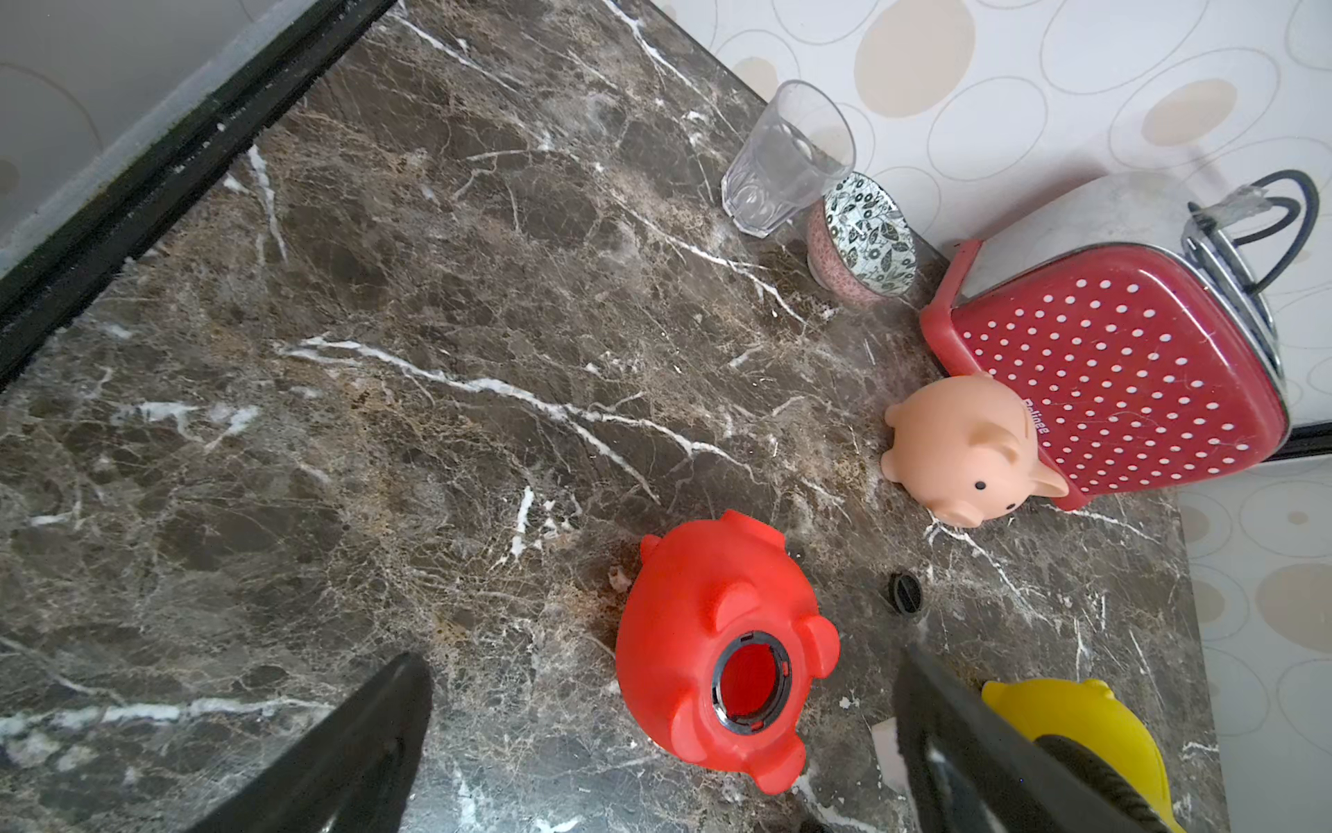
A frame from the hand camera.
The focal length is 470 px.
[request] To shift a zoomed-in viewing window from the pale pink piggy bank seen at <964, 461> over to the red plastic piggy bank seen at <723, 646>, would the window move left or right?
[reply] Left.
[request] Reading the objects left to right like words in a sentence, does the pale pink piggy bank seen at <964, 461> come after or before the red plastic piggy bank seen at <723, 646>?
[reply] After.
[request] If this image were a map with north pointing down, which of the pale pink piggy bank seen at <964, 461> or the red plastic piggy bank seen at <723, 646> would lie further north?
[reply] The red plastic piggy bank.
